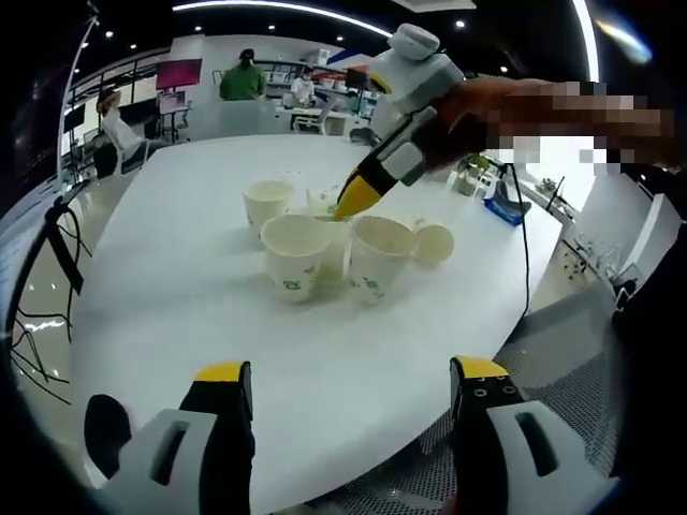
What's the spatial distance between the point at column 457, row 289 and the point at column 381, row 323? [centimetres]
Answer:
16.1 centimetres
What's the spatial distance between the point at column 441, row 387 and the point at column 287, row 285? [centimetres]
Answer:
20.3 centimetres
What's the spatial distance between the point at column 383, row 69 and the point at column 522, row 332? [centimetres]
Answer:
44.6 centimetres
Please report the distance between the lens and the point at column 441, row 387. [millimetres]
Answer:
205 millimetres
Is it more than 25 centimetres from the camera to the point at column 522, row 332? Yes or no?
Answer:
yes
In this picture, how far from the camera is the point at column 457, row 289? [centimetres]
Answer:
34.1 centimetres
